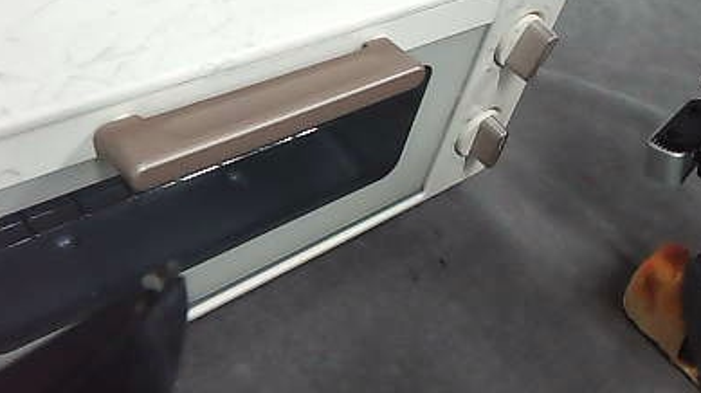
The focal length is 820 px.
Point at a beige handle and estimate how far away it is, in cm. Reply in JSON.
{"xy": [161, 148], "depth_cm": 28.0}
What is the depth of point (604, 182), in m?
0.638
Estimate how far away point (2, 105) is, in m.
0.260
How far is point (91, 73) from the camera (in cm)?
28.0
